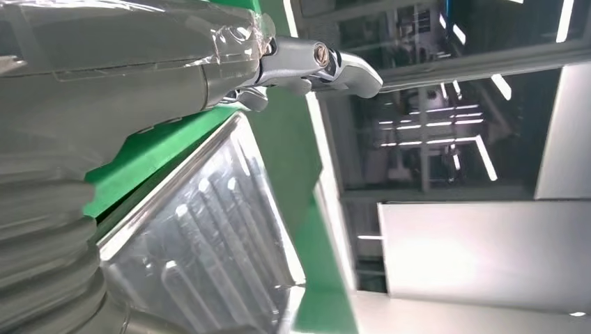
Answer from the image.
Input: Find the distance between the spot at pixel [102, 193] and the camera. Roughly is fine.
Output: Its depth is about 16cm.
